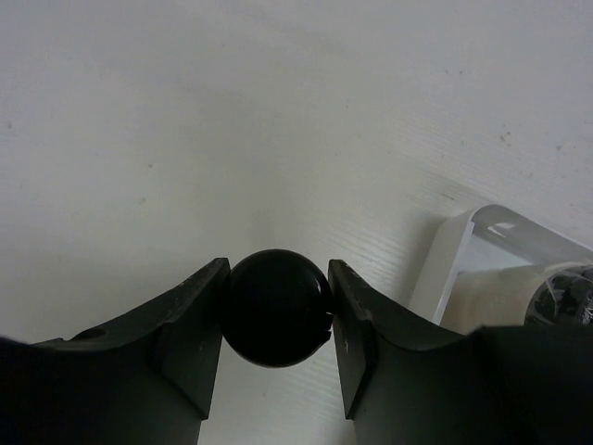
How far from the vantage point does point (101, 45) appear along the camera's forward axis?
258 mm

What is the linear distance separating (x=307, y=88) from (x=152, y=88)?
4.35 inches

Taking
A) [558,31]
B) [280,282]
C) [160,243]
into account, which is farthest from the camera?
[558,31]

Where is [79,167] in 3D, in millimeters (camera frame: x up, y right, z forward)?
(40, -141, 239)

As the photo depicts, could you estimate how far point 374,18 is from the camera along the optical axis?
280 mm

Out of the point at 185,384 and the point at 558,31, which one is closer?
the point at 185,384

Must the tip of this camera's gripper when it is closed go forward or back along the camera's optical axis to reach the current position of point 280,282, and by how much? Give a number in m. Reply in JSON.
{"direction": "back", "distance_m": 0.023}

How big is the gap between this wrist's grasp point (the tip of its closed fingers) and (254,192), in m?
0.11

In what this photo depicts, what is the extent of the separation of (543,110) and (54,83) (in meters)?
0.36

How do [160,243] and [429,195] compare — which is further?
[429,195]

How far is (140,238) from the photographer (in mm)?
233

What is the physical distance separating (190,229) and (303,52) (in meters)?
0.16

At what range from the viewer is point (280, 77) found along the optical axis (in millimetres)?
264

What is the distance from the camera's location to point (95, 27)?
0.26 metres

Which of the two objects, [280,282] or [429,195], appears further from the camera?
[429,195]

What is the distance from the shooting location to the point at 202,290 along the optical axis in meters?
0.11

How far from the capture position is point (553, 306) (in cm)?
13.9

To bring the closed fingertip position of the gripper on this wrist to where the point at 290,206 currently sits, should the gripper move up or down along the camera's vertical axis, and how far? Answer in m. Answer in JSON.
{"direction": "up", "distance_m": 0.031}

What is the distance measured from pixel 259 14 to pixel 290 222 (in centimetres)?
16.3

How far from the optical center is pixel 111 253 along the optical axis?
23.0 cm

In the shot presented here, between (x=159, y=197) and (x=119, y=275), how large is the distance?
0.06 meters

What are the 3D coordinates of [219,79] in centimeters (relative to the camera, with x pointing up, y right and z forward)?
(10.7, -5.1, 26.0)

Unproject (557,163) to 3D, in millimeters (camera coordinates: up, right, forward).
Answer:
(48, 200, 267)

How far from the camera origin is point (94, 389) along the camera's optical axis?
54 mm

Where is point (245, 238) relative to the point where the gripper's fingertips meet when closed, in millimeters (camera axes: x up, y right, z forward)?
(9, -25, 89)

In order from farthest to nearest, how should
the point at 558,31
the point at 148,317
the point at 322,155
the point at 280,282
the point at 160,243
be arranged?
the point at 558,31
the point at 322,155
the point at 160,243
the point at 280,282
the point at 148,317

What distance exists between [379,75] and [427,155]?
0.232 feet
